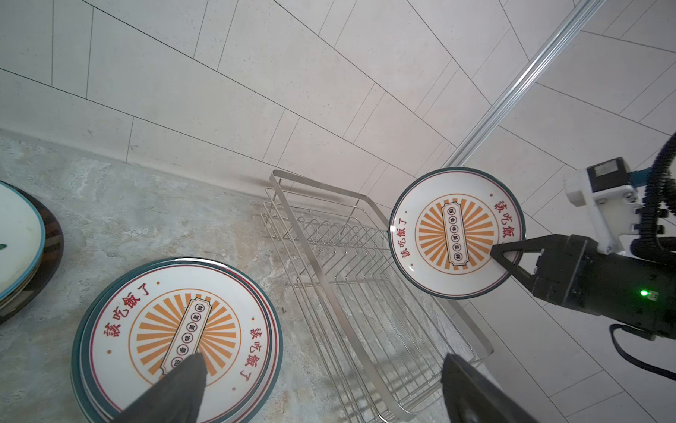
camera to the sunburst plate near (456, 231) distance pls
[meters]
0.378 m
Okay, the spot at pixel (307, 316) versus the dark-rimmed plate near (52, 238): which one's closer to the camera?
the dark-rimmed plate near (52, 238)
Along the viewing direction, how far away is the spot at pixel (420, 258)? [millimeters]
395 mm
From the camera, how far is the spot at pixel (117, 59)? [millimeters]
366 mm
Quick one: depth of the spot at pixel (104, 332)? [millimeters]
215 mm
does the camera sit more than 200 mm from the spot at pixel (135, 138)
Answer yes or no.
yes
